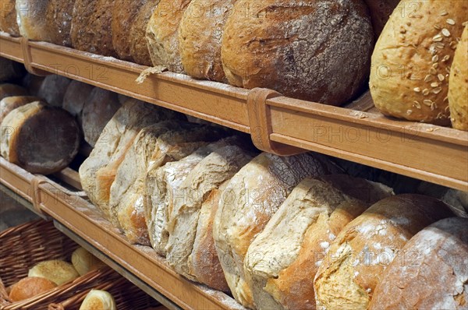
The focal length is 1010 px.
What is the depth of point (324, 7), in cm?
151.5
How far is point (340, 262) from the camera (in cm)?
143.2
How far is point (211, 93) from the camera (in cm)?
163.5
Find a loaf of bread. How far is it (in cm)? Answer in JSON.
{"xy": [257, 208], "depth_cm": 163.1}
